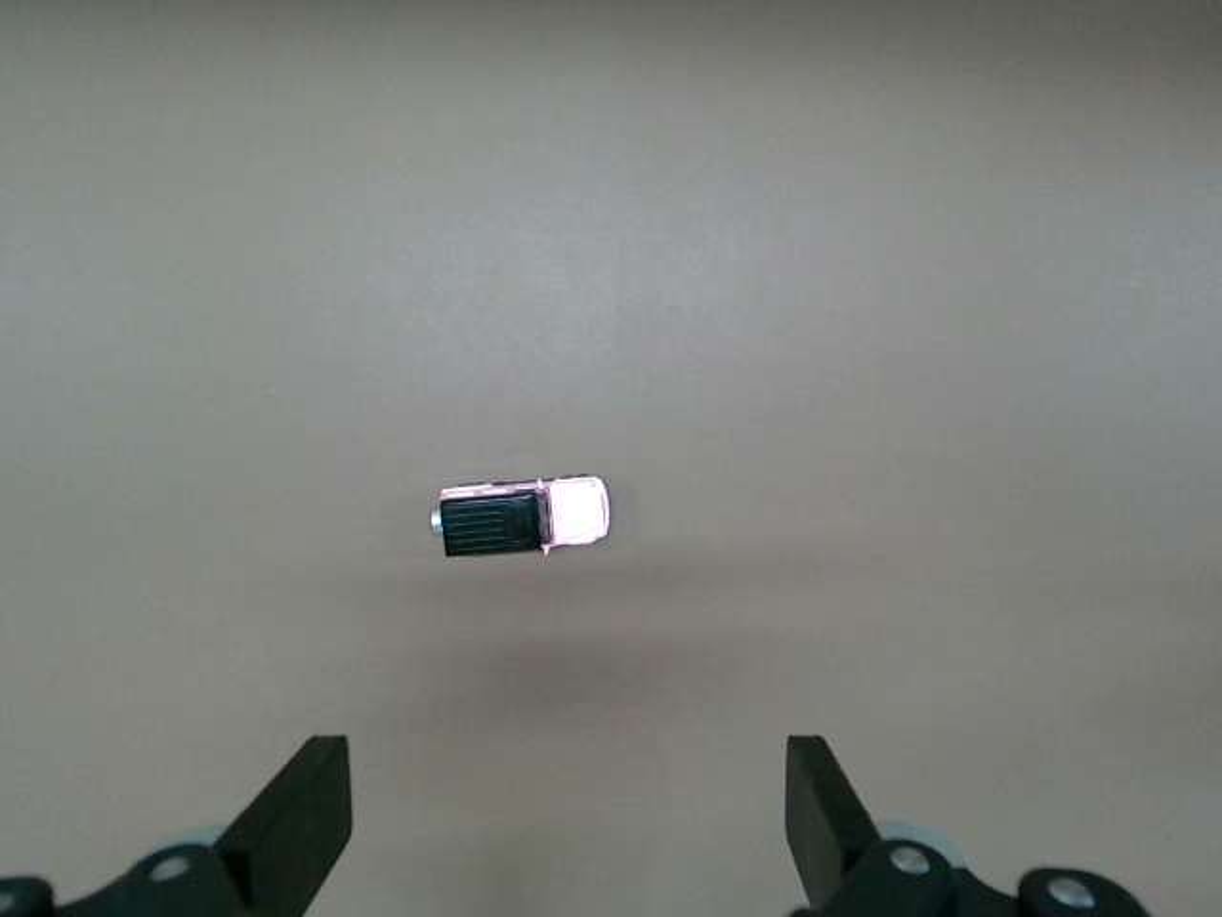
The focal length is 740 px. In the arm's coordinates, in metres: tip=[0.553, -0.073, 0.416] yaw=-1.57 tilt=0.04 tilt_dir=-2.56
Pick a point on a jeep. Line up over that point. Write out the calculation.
Jeep: pixel (524, 520)
Where the gripper would land: (591, 485)
Offset right in the picture ≈ -0.050 m
Offset up in the picture ≈ -0.022 m
Picture right, in the arm's axes = (cos(yaw), sin(yaw)) = (cos(-1.57), sin(-1.57)) = (0.001, -1.000)
Picture up, in the arm's axes = (-sin(yaw), cos(yaw)) = (1.000, 0.001)
Move = offset right × picture right + offset up × picture up = -0.050 × (0.001, -1.000) + (-0.022) × (1.000, 0.001) = (-0.022, 0.050) m
Goal = tip + move = (0.553, -0.073) + (-0.022, 0.050) = (0.531, -0.023) m
Distance to move = √((-0.022)² + 0.050²) = 0.055 m
Lined up before the move (within 0.02 m)? 0.055 ≥ 0.02, so no
